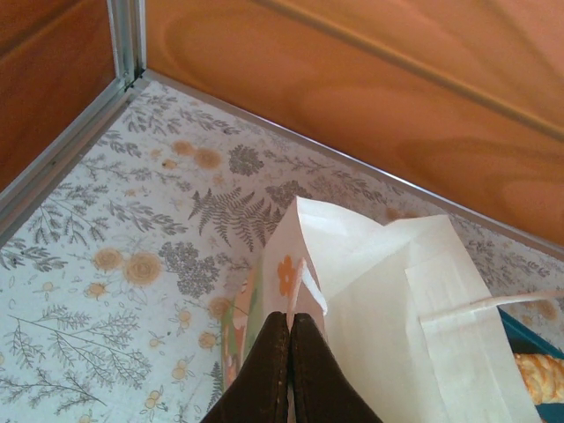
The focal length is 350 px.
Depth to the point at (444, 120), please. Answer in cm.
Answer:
54.8
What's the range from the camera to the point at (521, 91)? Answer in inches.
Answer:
19.0
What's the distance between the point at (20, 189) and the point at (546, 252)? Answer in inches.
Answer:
34.4
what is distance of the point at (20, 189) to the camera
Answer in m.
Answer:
0.447
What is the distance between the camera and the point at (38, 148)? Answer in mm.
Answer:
481
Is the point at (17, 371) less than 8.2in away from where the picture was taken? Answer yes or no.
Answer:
No.
